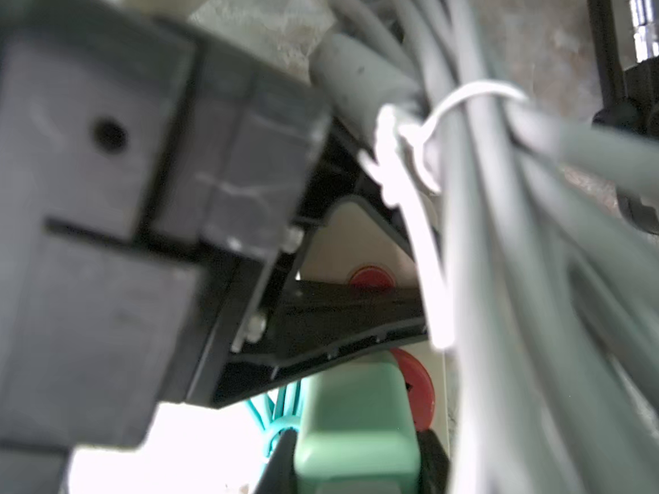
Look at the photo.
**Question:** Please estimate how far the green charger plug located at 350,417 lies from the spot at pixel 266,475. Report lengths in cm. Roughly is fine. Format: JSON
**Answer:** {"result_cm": 2}

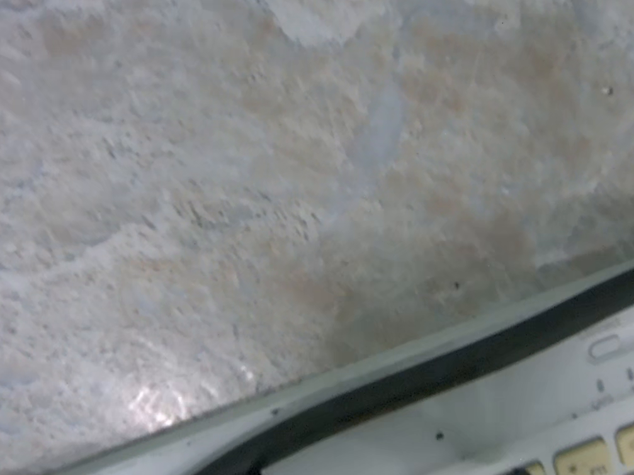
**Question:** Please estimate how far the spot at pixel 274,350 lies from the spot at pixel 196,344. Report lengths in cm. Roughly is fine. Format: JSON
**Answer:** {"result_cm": 2}

